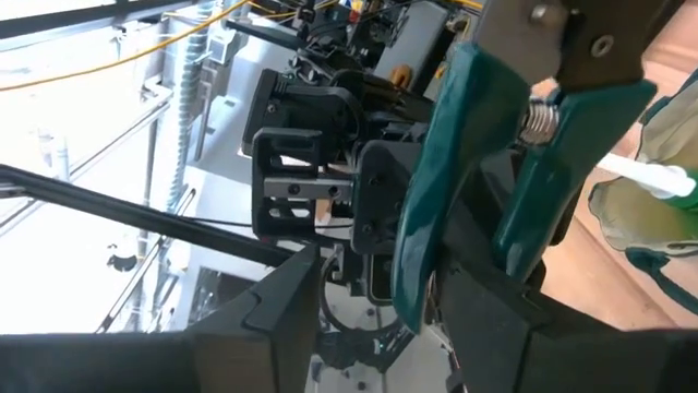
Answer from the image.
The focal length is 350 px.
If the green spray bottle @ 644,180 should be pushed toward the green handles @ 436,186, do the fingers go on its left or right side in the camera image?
Right
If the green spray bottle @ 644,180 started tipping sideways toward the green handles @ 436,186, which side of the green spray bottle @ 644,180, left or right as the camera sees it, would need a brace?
Left
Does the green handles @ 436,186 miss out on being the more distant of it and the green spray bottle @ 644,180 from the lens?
Yes
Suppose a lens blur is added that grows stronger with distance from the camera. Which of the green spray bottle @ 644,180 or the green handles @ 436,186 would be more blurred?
The green spray bottle
